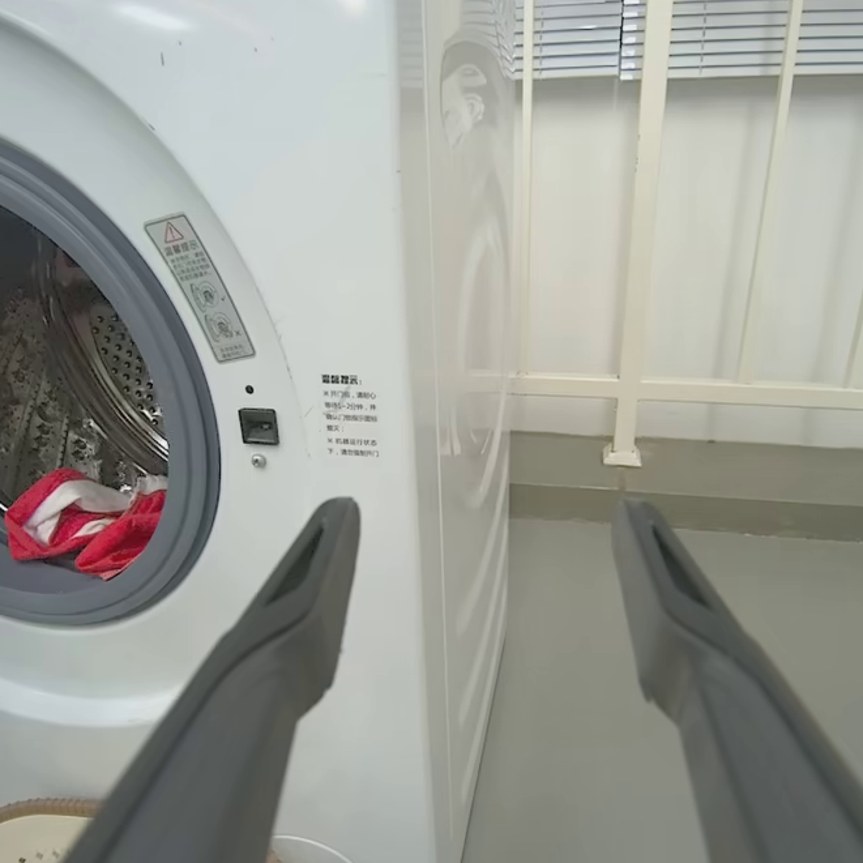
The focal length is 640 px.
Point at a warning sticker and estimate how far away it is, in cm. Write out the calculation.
Pixel: (172, 235)
Opposite edges: (164, 218), (240, 358)
Size in the image = sqrt((240 - 164)^2 + (358 - 218)^2) = 159 px
Actual size: about 8.4 cm
Distance from the camera = focal length * actual size / size in the image = 640 * 8.4 / 159 = 33.8 cm
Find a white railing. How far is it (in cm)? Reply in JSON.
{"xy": [626, 389], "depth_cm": 131.0}
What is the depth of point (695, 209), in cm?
123.7
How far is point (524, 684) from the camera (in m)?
0.85
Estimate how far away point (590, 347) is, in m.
1.35
